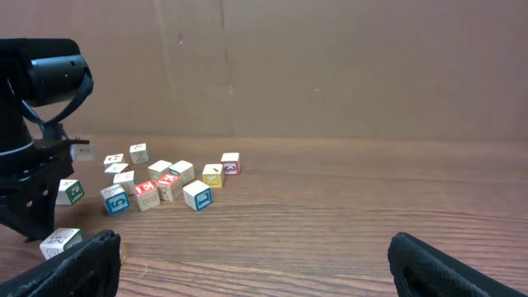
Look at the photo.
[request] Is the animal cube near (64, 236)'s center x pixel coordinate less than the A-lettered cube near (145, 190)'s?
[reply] yes
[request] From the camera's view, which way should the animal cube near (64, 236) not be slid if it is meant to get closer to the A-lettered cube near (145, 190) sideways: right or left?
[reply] left
